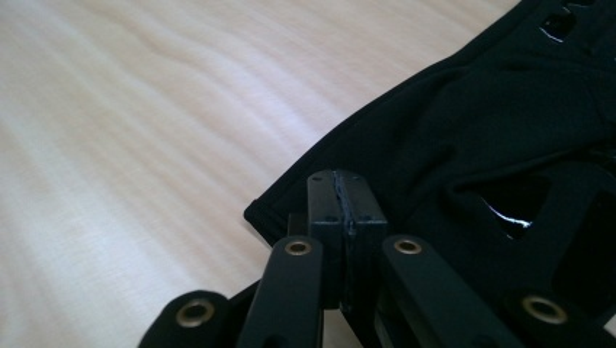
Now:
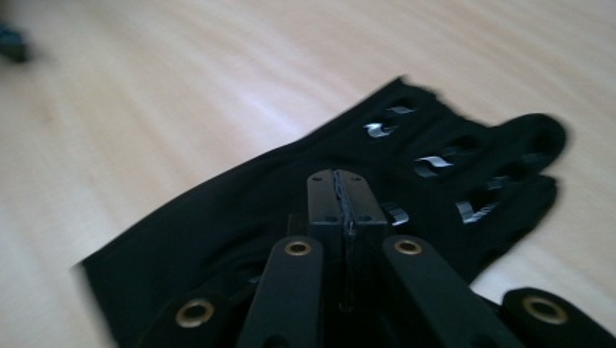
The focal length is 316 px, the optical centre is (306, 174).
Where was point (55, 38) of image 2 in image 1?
out of view
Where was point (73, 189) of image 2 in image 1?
out of view
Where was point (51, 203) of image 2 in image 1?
out of view
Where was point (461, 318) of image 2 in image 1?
on the gripper
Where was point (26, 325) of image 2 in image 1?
out of view
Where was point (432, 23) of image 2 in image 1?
out of view
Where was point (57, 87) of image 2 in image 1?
out of view
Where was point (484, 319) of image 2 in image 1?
on the gripper
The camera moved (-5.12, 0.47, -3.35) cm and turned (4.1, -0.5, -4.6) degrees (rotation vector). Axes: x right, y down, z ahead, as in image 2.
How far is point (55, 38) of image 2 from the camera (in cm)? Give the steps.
In image 1: out of view, so can't triangulate
Depth ≈ 19.8 cm
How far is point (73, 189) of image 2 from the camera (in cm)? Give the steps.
In image 1: out of view, so can't triangulate
Depth ≈ 15.1 cm
